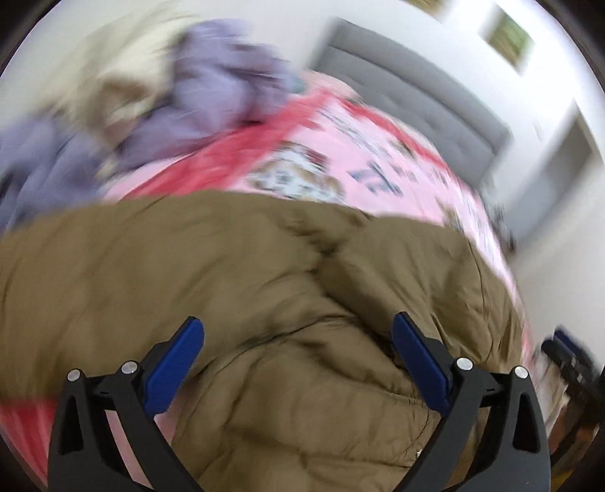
In the real scene, point column 322, row 80 and point column 248, row 322 are separated by one hundred forty-three centimetres, point to point.
Of point column 441, row 195 and point column 433, row 89, the more distant from the viewpoint is point column 433, row 89.
A string stretched from point column 228, row 186 to point column 433, row 89 would measure one hundred sixty-seven centimetres.
The direct distance between point column 311, row 301 and point column 441, row 195 works out to eighty-six centimetres.
The camera sees point column 322, row 80 at a depth of one hundred nine centimetres.
The estimated depth of point column 455, row 89 from the camera is one hundred five centimetres.
Point column 228, row 186 lies at roughly thirty-six centimetres from the camera.
